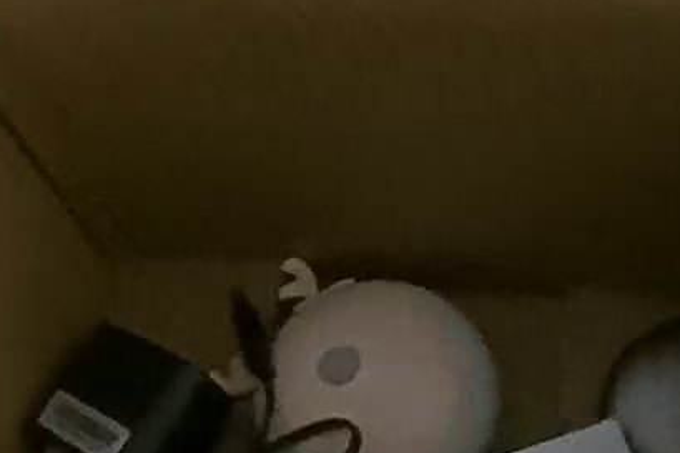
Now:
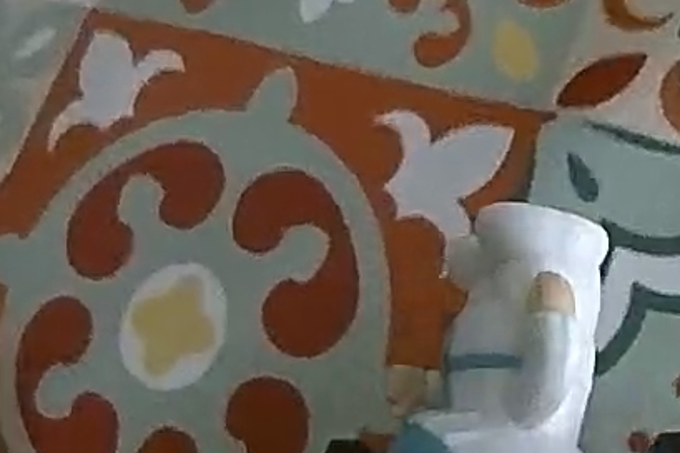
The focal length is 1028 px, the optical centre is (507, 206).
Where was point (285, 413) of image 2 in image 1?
out of view
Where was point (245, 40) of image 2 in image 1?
out of view
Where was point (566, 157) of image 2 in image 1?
out of view
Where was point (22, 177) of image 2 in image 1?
out of view
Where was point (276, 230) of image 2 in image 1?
out of view
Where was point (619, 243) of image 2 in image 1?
out of view
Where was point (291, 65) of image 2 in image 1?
out of view
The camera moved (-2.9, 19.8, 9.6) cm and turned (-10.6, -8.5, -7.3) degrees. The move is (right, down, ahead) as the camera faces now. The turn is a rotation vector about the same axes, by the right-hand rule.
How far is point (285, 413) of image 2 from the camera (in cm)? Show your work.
Match in image 1: out of view, so can't triangulate
Estimated depth ≈ 15.0 cm
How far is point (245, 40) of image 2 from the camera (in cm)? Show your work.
Match in image 1: out of view, so can't triangulate
Estimated depth ≈ 17.4 cm
